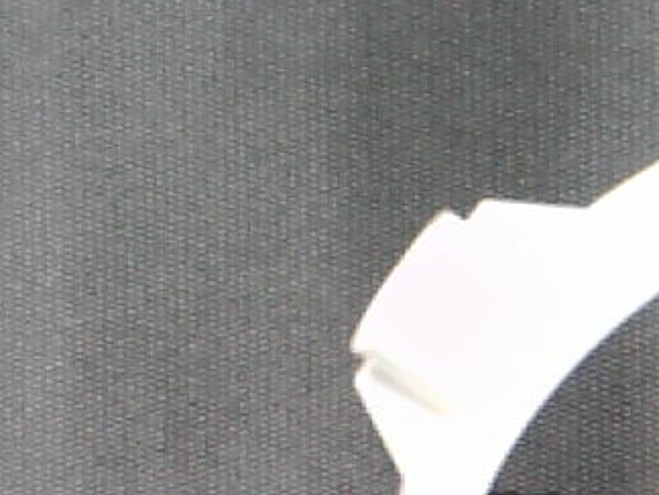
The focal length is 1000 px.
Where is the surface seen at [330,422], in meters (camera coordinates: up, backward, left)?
(-0.042, -0.243, 0.000)

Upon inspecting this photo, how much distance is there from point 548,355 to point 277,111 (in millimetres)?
161

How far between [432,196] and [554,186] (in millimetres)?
29

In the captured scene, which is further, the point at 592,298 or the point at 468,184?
the point at 468,184

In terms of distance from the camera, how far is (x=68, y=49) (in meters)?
0.259

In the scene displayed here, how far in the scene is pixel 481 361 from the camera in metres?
0.101

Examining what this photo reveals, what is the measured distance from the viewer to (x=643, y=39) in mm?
235

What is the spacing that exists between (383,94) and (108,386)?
98 mm

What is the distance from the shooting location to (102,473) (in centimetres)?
25.1

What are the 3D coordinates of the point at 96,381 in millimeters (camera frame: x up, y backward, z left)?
(-33, -253, 57)

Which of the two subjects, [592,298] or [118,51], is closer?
[592,298]

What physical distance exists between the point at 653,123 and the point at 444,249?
0.468ft

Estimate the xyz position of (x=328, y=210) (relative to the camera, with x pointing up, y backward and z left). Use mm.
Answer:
(9, -246, 0)

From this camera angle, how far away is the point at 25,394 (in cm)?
25.6

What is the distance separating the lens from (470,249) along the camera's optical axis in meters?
0.108

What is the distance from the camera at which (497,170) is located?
239 millimetres

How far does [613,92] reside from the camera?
235 mm

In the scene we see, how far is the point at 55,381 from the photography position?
0.836 feet

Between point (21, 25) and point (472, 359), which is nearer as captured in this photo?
point (472, 359)

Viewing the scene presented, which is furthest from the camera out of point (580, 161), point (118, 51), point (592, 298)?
point (118, 51)

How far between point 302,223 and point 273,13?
5.1 cm

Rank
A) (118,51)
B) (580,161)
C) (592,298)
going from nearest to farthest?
(592,298) < (580,161) < (118,51)

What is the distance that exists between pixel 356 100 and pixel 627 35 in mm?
66
